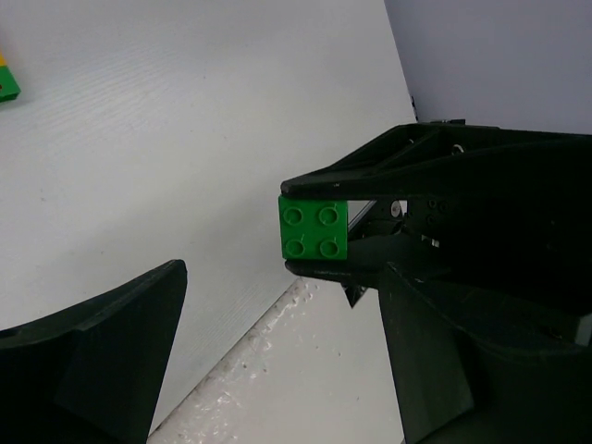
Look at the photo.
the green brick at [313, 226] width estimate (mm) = 30
